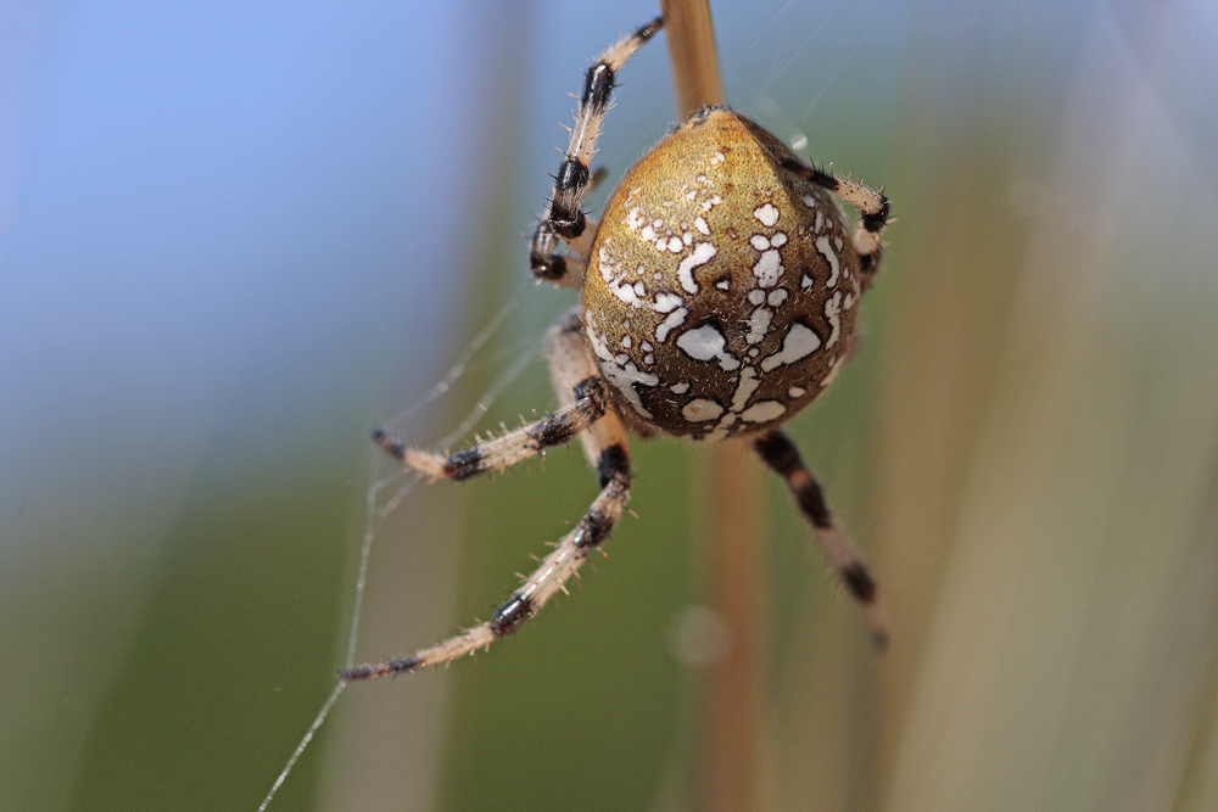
Estimate the camera's range to the spider. A rough figure will do. Tell me briefly.
Somewhere near 4 cm.
what depth is the point at x=1020, y=683 at
A rough figure will do. Answer in a sentence.
The point at x=1020, y=683 sits about 4 cm away.
Guess how far the point at x=618, y=263 is from the lens. A rough figure will do. Answer in a sentence.
It's roughly 4 cm from the lens.
